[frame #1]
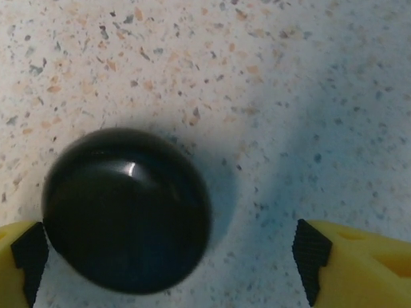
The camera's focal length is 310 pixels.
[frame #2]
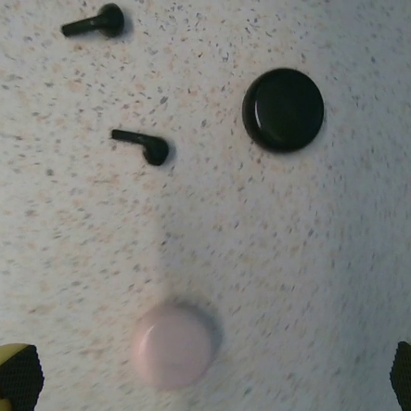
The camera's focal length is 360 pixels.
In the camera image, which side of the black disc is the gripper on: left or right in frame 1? right
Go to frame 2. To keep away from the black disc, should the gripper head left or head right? left
